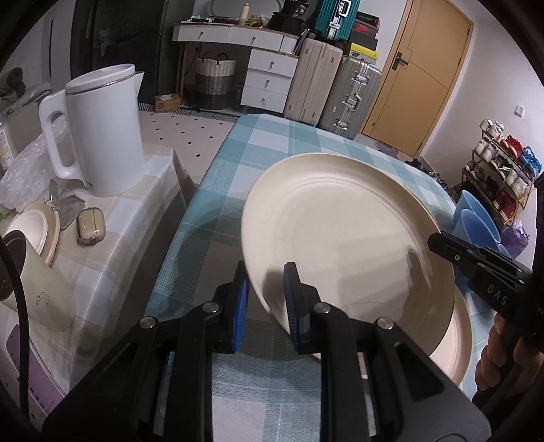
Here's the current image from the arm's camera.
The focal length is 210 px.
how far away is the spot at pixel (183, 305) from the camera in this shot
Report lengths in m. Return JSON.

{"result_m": 0.156}

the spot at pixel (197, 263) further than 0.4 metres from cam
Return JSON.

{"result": false}

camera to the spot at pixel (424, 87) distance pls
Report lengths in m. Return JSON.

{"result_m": 1.608}

